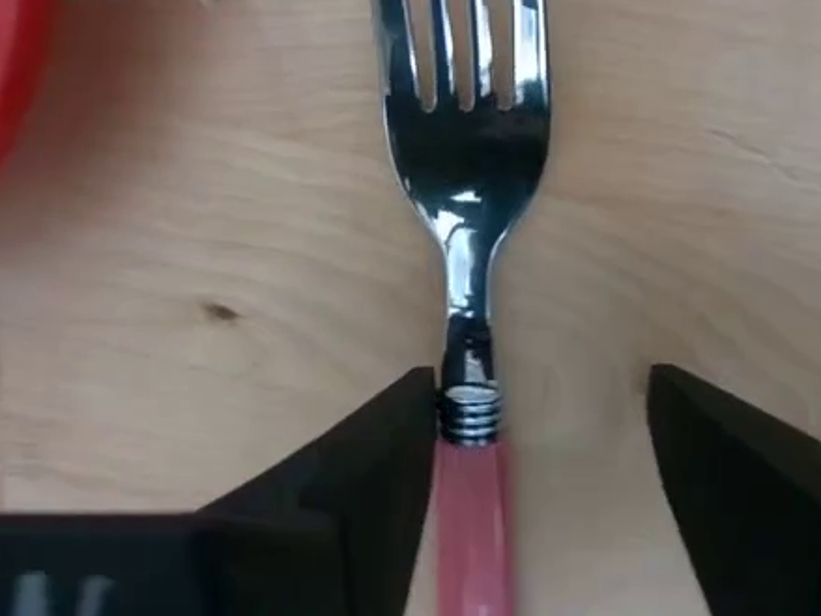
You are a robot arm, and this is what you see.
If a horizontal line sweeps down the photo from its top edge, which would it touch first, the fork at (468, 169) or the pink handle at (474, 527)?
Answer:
the fork
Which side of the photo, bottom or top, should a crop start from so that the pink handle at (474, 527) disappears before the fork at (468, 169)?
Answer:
bottom
